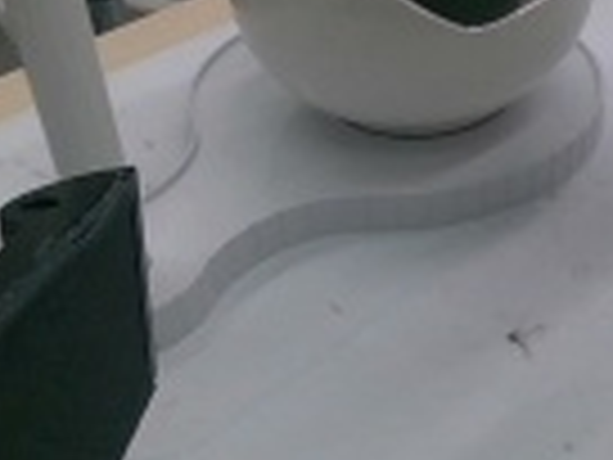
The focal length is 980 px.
Q1. In this picture, how far from the camera is point (x=534, y=286)? Answer in a sentence.
A1. That's 12 in.

Q2. Which one is closer up, the white bowl at (x=398, y=33) or point (x=218, y=42)? Answer in a sentence.
A2. The white bowl at (x=398, y=33) is the nearer one.

Q3. what is distance of point (x=317, y=200) to the camera
Tell me briefly.
A3. Around 13 in.

Q4. The white bowl at (x=398, y=33) and point (x=218, y=42): distance? Tell me briefly.
A4. Estimated: 7 in.

